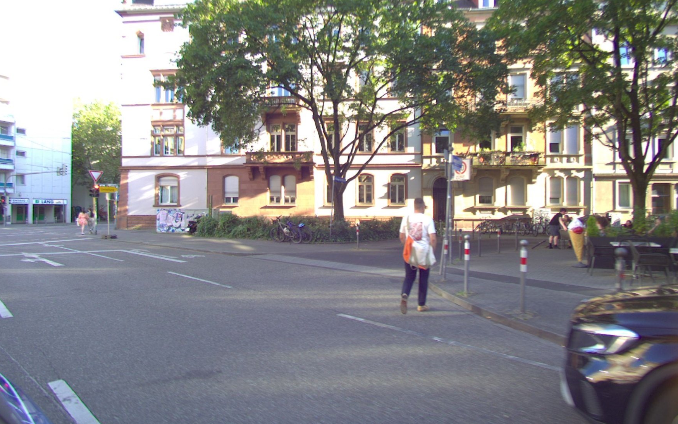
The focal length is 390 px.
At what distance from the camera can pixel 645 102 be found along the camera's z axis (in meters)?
19.0

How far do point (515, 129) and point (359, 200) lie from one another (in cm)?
1374

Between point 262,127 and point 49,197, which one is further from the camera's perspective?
point 49,197

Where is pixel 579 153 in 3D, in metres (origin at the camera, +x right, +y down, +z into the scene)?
(17.12, -4.06, 28.22)

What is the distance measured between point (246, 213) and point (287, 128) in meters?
8.28

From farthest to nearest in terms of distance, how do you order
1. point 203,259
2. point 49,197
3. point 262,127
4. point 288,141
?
point 49,197 → point 288,141 → point 262,127 → point 203,259

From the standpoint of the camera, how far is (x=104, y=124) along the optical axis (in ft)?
183

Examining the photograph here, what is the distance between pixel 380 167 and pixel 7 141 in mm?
45694

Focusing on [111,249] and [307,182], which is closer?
[111,249]

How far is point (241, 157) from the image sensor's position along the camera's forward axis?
96.3 ft

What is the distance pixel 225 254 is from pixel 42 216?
53594mm

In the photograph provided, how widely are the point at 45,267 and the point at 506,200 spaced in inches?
1068

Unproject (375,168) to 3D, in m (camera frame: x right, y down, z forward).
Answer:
(2.71, -3.15, 28.90)

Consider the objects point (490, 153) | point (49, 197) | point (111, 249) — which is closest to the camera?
point (111, 249)

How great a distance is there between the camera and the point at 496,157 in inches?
1095

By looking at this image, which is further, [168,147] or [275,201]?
[168,147]

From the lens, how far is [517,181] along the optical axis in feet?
93.7

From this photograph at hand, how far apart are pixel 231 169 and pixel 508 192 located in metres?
20.6

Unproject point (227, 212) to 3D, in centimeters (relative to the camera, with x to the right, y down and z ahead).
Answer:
(-747, 6, 2562)

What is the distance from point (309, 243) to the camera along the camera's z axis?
17070 mm

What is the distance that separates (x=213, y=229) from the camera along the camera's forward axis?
2190 centimetres

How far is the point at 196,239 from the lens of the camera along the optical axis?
21.6m

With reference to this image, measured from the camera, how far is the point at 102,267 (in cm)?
1040
